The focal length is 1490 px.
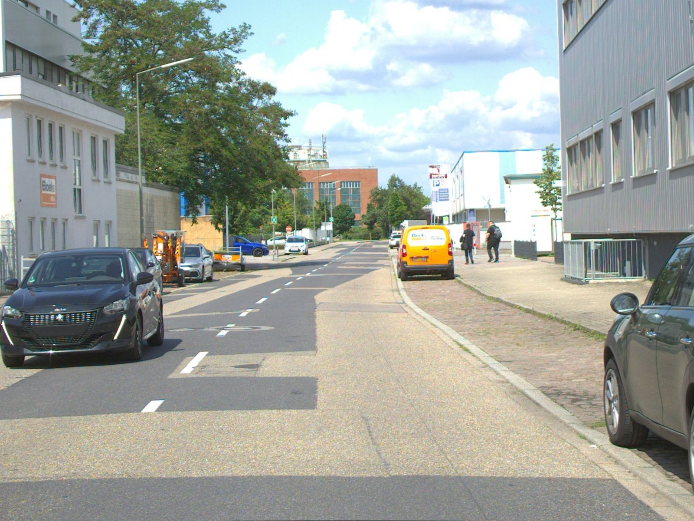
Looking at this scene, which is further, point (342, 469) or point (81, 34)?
point (81, 34)

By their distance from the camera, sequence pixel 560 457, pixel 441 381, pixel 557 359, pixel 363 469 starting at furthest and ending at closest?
pixel 557 359 → pixel 441 381 → pixel 560 457 → pixel 363 469

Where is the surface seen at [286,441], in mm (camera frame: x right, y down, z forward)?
(-446, 1332, 11000)

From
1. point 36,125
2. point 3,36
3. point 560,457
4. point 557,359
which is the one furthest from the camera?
point 3,36

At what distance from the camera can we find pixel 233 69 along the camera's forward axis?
7106cm

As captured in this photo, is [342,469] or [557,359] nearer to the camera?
[342,469]

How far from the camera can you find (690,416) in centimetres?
780

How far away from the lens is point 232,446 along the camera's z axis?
425 inches

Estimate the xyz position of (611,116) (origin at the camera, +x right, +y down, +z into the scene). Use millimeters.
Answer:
(7403, -4002, 41624)

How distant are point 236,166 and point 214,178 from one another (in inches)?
56.9

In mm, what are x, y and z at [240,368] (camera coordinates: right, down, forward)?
(-1243, 1251, 17385)

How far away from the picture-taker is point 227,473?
9545 mm

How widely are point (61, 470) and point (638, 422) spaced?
398 cm

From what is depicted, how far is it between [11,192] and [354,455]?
3412cm

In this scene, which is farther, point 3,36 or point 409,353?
point 3,36

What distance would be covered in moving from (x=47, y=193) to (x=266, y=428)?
34558mm

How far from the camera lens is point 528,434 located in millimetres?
11761

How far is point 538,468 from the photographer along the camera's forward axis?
1004cm

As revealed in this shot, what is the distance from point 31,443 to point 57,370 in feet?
22.7

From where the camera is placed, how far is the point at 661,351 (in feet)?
31.2

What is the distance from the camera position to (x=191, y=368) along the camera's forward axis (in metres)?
17.4

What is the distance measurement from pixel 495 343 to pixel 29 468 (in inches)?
479

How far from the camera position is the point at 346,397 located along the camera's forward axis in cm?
1412
